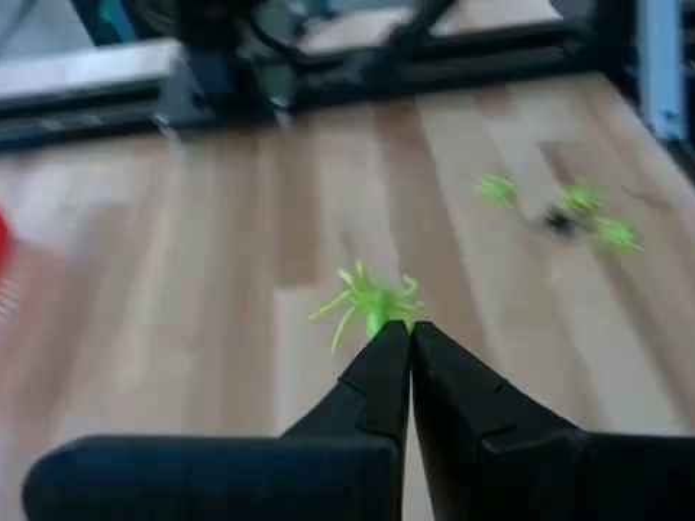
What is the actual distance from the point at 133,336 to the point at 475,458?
12.00 inches

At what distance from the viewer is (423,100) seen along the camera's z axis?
0.444 meters

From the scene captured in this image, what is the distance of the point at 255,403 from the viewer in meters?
0.279

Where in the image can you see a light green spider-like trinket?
(369, 301)

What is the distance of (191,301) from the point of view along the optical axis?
0.331 meters

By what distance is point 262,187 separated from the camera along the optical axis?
0.395 meters

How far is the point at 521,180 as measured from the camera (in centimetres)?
36.5

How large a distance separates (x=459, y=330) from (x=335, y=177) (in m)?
0.172

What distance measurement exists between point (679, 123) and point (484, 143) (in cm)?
15.9

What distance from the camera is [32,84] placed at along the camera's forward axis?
0.546 meters

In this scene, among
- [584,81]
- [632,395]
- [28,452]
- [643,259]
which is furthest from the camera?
[584,81]

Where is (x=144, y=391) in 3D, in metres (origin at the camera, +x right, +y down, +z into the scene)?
(-0.125, 0.081, 0.293)

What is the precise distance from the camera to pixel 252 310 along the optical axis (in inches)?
12.60

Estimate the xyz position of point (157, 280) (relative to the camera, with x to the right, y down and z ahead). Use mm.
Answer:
(-138, 14, 347)

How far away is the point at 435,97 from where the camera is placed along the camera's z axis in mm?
445

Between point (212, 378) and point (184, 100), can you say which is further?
point (184, 100)

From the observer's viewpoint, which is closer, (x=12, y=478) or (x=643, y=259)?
(x=12, y=478)

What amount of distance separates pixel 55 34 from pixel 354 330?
3148 mm
